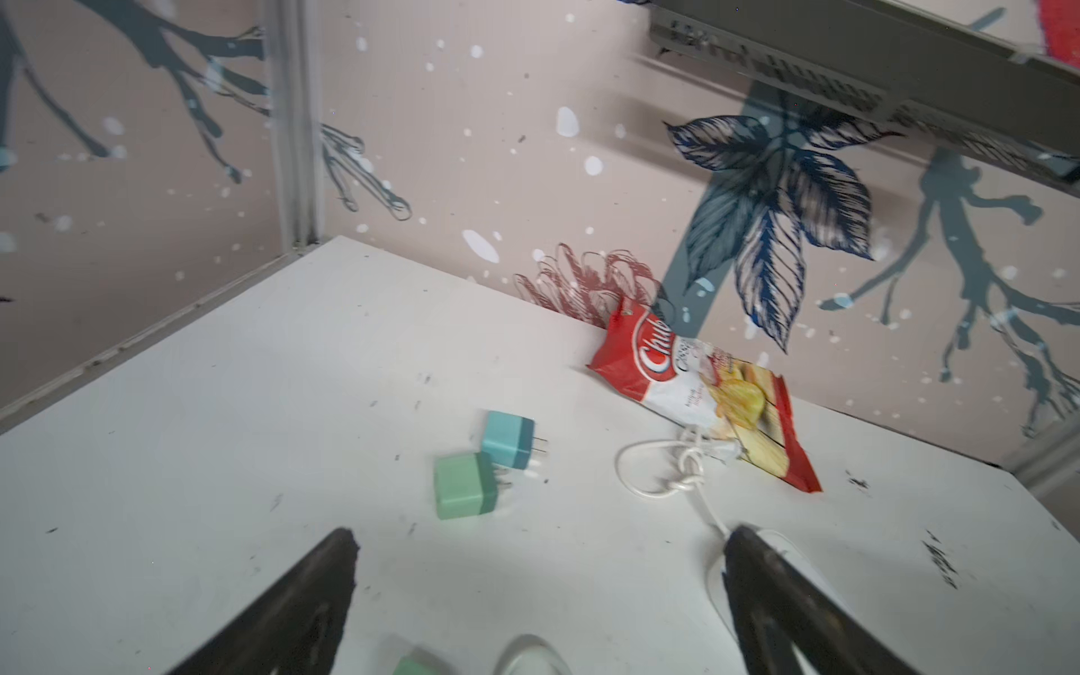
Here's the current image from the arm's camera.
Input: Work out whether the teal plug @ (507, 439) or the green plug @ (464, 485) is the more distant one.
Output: the teal plug
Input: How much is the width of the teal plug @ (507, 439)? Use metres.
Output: 0.050 m
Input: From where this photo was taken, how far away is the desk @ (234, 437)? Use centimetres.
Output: 30.3 cm
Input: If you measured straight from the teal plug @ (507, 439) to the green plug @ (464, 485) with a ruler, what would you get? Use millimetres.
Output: 59 mm
